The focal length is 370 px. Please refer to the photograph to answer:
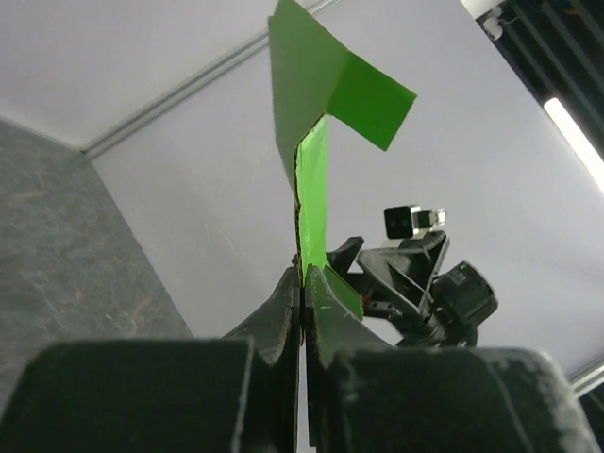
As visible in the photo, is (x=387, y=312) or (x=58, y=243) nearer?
(x=387, y=312)

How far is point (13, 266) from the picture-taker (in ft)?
1.482

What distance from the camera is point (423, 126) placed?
0.824 metres

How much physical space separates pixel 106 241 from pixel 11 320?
297mm

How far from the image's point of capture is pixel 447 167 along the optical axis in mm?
816

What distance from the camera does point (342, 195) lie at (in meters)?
0.824

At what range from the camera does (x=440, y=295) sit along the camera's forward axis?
43.6 centimetres

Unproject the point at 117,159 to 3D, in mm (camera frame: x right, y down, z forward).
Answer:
(-447, -160, 863)

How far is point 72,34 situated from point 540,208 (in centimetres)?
94.3

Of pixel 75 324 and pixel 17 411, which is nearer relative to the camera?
pixel 17 411

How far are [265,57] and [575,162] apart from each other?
0.731m

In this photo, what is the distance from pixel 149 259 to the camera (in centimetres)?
83.5

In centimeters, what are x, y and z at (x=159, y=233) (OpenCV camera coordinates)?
(-33.8, 1.4, 83.9)

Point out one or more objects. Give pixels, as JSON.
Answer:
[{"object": "thin green sheet", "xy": [311, 189]}]

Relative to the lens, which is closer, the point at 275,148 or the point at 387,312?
the point at 387,312

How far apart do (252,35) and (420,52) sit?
1.268 feet

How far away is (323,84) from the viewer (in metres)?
0.137

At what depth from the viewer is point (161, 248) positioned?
2.738ft
